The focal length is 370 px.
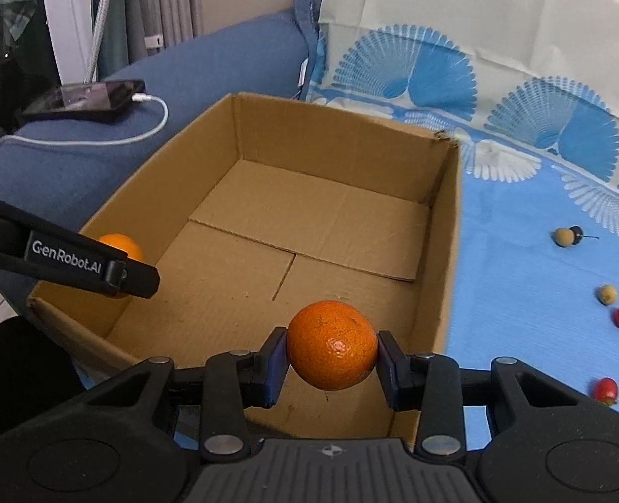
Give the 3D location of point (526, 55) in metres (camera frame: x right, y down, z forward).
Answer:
(0.367, -0.339, 0.489)

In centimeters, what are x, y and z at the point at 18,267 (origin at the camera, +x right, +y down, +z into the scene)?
(-9.1, 0.5, 8.9)

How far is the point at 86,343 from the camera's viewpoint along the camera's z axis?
0.211 meters

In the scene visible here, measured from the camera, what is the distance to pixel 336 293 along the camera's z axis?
0.359 m

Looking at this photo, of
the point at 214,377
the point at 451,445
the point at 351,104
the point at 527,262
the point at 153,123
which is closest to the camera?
the point at 451,445

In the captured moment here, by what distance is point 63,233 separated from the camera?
107 millimetres

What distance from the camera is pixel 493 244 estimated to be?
0.439 meters

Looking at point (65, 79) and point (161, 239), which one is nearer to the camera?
point (161, 239)

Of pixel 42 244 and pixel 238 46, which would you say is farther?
pixel 238 46

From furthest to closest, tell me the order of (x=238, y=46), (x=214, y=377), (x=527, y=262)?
(x=238, y=46), (x=527, y=262), (x=214, y=377)

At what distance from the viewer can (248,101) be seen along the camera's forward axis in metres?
0.429

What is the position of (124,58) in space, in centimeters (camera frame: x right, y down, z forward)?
(-47.0, -47.8, 74.8)

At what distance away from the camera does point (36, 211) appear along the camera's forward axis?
27.4 centimetres

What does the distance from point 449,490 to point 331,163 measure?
1.426 ft

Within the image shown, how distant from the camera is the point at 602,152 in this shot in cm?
50.4

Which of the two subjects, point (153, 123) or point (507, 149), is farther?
point (507, 149)

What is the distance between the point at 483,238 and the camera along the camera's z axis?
44.6 centimetres

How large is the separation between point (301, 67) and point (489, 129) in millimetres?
363

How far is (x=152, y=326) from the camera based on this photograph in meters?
0.324

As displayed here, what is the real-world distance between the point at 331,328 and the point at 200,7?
1.130 m

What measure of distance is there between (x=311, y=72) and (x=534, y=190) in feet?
1.525

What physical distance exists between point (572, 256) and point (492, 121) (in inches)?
11.56

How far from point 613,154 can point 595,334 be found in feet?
1.270
